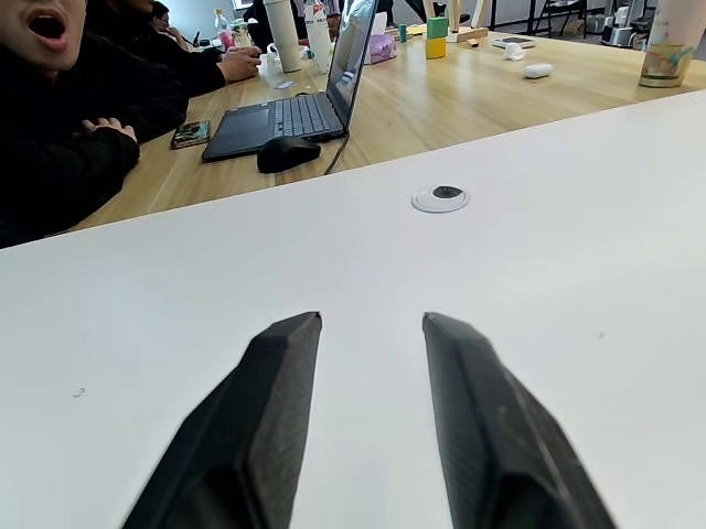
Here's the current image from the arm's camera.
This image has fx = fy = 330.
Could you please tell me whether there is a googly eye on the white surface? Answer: Yes, there is a googly eye on the white surface.
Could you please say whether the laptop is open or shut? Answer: It is open.
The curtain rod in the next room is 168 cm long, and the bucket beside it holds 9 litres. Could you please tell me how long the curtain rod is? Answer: The curtain rod is 168 cm long.
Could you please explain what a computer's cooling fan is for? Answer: A cooling fan moves air through the computer to keep its parts from overheating.
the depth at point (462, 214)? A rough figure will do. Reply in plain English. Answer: Looks like 31 centimeters.
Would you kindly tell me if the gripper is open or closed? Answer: The gripper is open.
